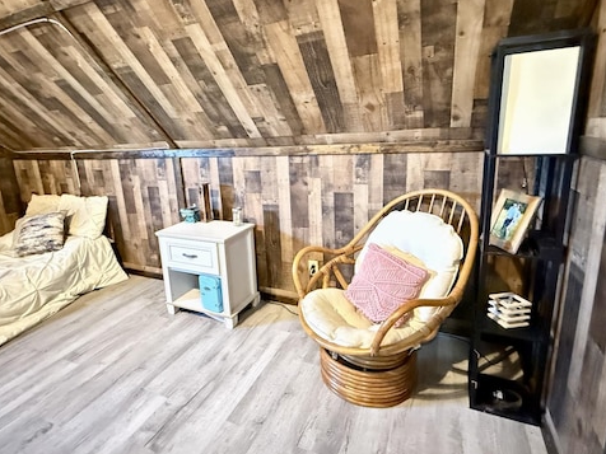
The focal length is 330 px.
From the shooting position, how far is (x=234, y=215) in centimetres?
256

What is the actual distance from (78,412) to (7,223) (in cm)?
302

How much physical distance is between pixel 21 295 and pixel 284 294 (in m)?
2.00

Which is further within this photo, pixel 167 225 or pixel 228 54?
pixel 167 225

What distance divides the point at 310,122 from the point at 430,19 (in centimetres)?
88

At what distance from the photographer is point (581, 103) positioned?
51.9 inches

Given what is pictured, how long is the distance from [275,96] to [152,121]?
108 centimetres

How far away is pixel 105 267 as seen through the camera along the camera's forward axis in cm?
307

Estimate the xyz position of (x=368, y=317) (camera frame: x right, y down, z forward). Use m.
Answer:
(0.34, 0.48, 1.86)

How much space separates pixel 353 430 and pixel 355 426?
3cm

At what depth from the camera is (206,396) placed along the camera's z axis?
1.79 meters

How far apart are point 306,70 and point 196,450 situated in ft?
6.32

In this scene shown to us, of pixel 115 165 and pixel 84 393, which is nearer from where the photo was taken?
pixel 84 393

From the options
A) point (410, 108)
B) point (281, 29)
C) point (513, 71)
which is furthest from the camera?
point (410, 108)

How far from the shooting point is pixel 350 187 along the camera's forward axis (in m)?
2.29

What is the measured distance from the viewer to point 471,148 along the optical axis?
1948 millimetres

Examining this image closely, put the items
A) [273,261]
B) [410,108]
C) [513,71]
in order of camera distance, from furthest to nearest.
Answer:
[273,261] → [410,108] → [513,71]

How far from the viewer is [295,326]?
2433mm

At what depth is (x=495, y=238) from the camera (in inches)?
66.2

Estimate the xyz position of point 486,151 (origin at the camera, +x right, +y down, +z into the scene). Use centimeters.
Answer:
(79, -33, 150)

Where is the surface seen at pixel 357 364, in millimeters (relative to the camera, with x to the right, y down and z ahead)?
(257, 674, 1725)

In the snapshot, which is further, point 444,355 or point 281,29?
point 444,355

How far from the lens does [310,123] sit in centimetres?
214
